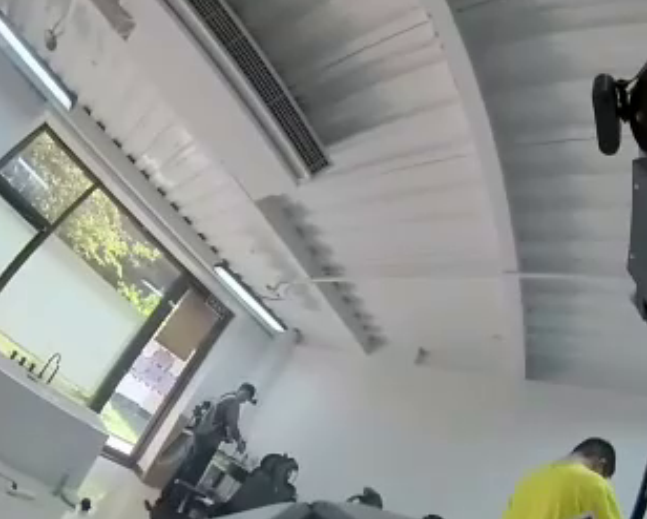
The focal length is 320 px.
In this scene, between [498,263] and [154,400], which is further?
[154,400]

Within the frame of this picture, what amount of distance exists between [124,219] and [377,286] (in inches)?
229.30

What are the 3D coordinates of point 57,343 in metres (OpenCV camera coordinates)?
(-5.576, 1.452, 5.340)

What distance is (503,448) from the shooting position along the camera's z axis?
4441 mm

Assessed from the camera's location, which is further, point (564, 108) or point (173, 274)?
point (173, 274)

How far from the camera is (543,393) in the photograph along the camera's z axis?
4833mm

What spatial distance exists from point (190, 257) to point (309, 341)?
388.5cm

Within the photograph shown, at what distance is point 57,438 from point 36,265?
389.8 cm

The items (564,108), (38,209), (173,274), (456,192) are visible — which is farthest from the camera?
(173,274)

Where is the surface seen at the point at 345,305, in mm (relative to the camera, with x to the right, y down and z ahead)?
(463, 949, 6563)

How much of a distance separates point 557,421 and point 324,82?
628.2cm

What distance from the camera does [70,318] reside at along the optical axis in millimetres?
5627

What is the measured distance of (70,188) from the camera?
5.937 m

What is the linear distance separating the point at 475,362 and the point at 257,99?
19.368ft

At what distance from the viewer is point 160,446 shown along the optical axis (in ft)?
19.655

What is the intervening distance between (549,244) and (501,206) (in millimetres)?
969

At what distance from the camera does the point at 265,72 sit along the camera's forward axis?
3.178 m

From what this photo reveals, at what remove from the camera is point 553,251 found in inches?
137.94

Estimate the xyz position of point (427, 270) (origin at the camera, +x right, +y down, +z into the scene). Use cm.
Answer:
(160.7, 12.7, 483.9)

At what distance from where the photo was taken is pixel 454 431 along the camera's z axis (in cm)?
506.1

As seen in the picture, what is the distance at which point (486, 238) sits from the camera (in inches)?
154.86

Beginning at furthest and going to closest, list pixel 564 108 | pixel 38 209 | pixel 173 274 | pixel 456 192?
pixel 173 274 > pixel 38 209 > pixel 456 192 > pixel 564 108

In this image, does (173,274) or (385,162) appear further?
(173,274)
